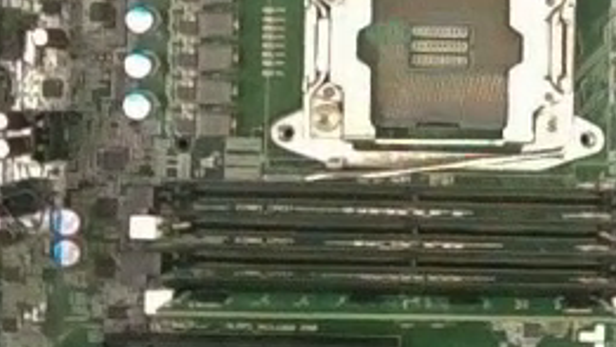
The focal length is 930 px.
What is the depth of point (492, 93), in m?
0.291
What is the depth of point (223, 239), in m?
0.290
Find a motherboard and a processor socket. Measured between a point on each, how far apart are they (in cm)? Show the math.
Motherboard: pixel (336, 123), depth ≈ 28.9 cm
Processor socket: pixel (440, 27), depth ≈ 29.2 cm
Gap in the image plane ≈ 4.4 cm
Depth gap = 29.2 - 28.9 = 0.3 cm
Straight-line distance = sqrt(gap in the image plane^2 + depth gap^2) = sqrt(4.4^2 + 0.3^2) = 4.4 cm
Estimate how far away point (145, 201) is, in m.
0.275
